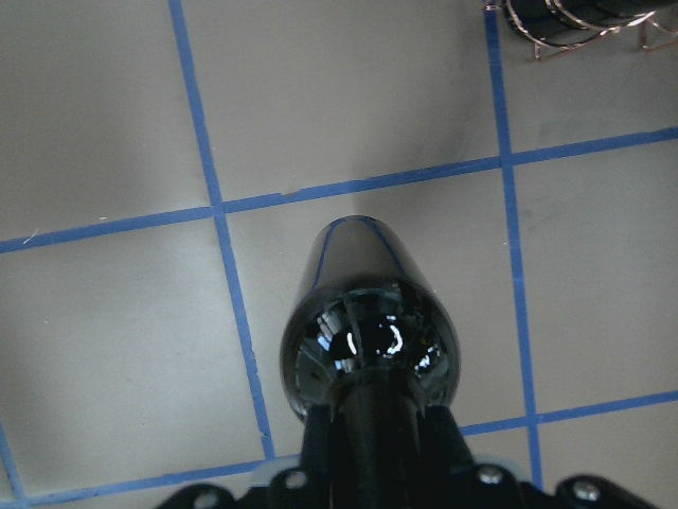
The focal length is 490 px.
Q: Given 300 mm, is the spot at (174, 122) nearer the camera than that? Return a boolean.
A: false
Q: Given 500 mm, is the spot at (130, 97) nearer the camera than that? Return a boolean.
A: true
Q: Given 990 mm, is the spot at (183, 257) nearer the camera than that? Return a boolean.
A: true
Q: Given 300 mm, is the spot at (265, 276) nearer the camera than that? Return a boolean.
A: false
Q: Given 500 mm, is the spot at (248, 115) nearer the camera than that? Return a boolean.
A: true
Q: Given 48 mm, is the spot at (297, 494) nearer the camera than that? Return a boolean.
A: false
